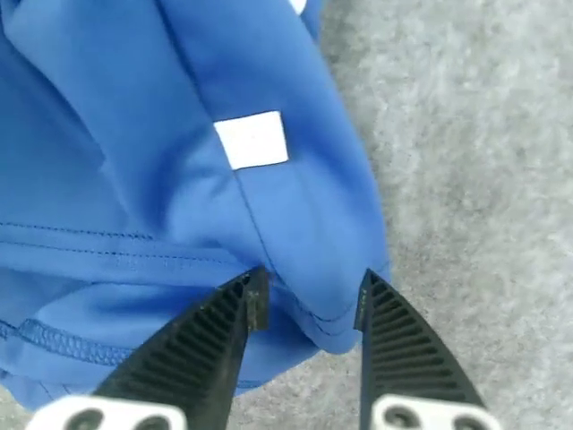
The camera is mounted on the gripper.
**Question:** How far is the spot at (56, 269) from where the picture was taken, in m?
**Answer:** 0.143

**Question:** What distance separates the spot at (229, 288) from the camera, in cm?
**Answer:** 11.8

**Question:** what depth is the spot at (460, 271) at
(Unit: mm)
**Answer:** 187

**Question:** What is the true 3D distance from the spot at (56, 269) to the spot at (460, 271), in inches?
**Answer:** 6.6

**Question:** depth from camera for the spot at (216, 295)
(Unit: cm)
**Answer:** 11.3

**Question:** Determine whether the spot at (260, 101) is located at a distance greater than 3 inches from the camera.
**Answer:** Yes.

